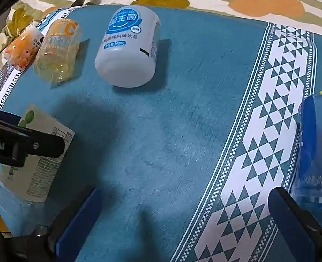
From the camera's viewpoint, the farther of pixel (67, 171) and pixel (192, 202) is pixel (67, 171).
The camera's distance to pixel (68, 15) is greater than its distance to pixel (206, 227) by 0.202 meters.
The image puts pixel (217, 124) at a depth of 0.168 meters.
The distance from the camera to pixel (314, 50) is 0.167 meters.
